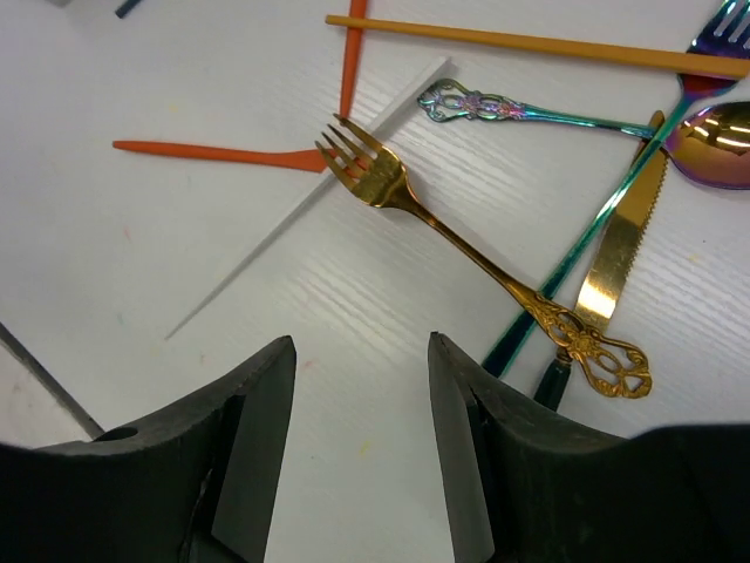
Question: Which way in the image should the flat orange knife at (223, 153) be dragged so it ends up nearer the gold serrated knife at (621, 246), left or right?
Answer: right

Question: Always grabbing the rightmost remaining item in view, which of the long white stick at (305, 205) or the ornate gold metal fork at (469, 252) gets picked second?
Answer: the long white stick

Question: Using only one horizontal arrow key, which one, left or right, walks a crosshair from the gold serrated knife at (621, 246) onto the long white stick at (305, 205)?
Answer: left

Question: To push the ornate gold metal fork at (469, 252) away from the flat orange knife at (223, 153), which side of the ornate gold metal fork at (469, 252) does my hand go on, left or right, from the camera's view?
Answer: left

